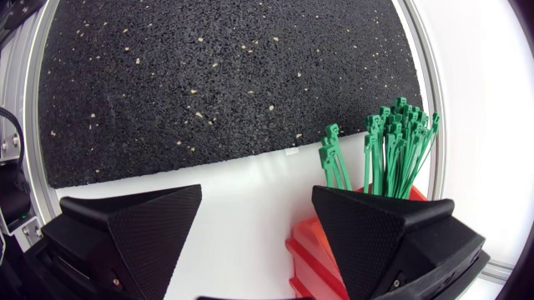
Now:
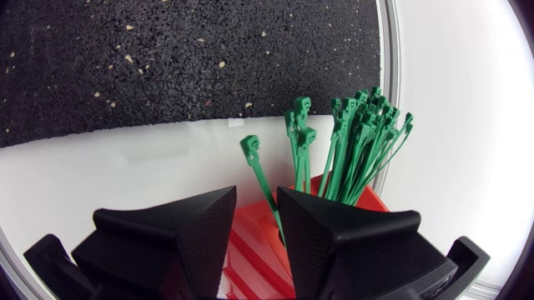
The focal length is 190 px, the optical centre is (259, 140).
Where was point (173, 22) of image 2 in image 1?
[226, 82]
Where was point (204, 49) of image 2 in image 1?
[255, 98]
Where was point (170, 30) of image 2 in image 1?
[225, 88]
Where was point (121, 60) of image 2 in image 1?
[193, 116]
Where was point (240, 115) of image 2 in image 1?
[293, 145]
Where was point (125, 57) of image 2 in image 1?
[196, 113]
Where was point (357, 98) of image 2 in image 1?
[381, 113]
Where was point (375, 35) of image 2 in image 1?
[402, 39]
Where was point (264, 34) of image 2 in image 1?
[299, 75]
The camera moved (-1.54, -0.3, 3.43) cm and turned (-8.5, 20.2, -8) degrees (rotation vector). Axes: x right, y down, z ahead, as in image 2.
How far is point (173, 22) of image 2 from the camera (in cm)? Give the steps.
In image 1: (226, 82)
Lens distortion: too large to triangulate
Estimated depth: about 9.5 cm
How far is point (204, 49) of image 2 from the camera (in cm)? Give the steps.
In image 1: (255, 98)
Lens distortion: too large to triangulate
Estimated depth: about 11.4 cm
